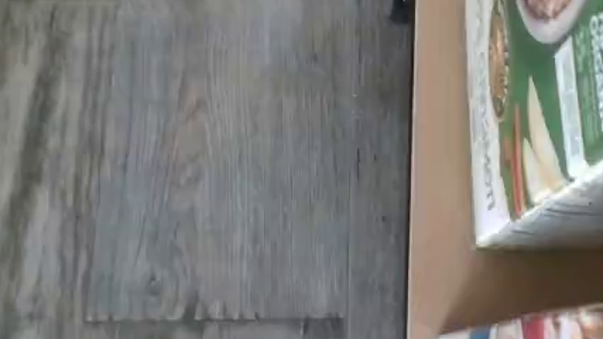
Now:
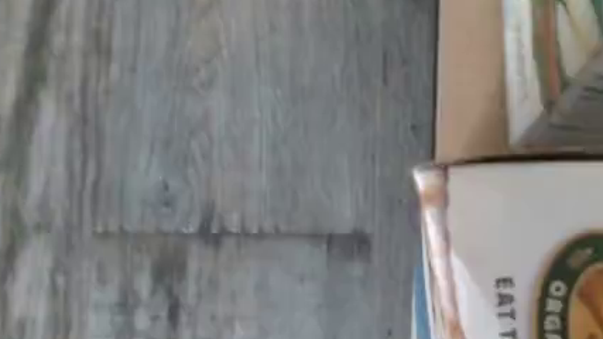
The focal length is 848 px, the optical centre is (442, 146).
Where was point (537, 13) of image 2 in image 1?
[504, 141]
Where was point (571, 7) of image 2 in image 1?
[535, 145]
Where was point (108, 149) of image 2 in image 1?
[99, 241]
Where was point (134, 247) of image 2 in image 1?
[122, 335]
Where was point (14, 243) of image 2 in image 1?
[8, 332]
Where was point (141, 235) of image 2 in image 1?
[129, 323]
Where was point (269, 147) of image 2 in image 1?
[250, 239]
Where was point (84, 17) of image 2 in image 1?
[78, 119]
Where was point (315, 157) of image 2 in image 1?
[293, 248]
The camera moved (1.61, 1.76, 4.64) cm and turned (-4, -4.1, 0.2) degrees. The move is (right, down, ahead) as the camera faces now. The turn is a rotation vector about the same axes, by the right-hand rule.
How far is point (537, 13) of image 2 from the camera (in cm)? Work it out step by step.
Match in image 1: (504, 141)
Lens distortion: small
Corrected for the turn = (504, 141) rotated by (4, 4.1, -0.2) degrees = (566, 81)
Parallax in y = 81 − 13 = 68 px
Pixels from centre = 81 − 146 = -65 px
Depth = (focal length × move down − pixels from centre × move ahead) ÷ parallax = (848 × 1.76 − (-65) × 4.64) ÷ 68 = (1492.48 − (-301.6)) ÷ 68 = 1794.08 ÷ 68 = 26.4 cm
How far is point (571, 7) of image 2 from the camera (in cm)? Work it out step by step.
Match in image 1: (535, 145)
Lens distortion: small
Corrected for the turn = (535, 145) rotated by (4, 4.1, -0.2) degrees = (597, 85)
Parallax in y = 85 − 7 = 78 px
Pixels from centre = 85 − 146 = -61 px
Depth = (focal length × move down − pixels from centre × move ahead) ÷ parallax = (848 × 1.76 − (-61) × 4.64) ÷ 78 = (1492.48 − (-283.04)) ÷ 78 = 1775.52 ÷ 78 = 22.8 cm
